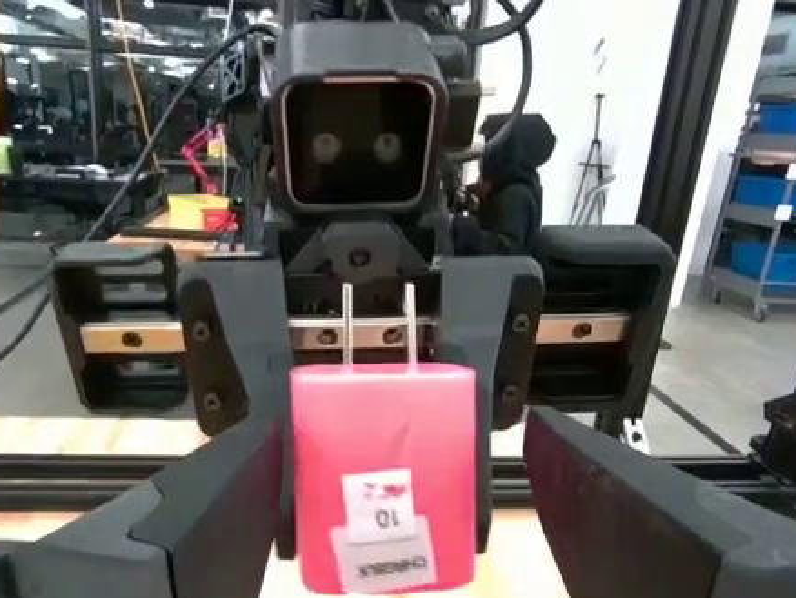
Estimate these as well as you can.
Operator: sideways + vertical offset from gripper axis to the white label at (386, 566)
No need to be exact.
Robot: 5 millimetres left and 16 millimetres down
